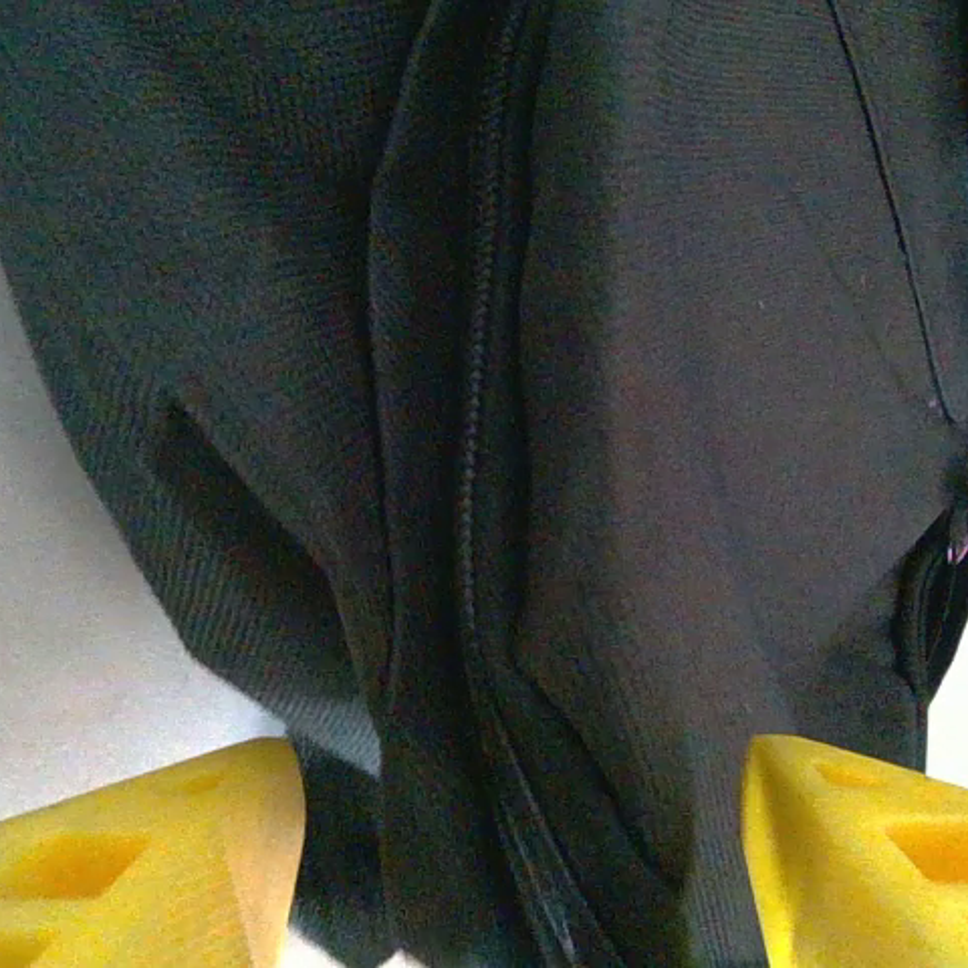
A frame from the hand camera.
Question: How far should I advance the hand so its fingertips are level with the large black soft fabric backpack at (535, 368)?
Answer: 1.2 inches.

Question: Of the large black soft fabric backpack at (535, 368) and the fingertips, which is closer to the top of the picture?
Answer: The large black soft fabric backpack at (535, 368).

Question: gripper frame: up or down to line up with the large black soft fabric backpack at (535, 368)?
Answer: Up.

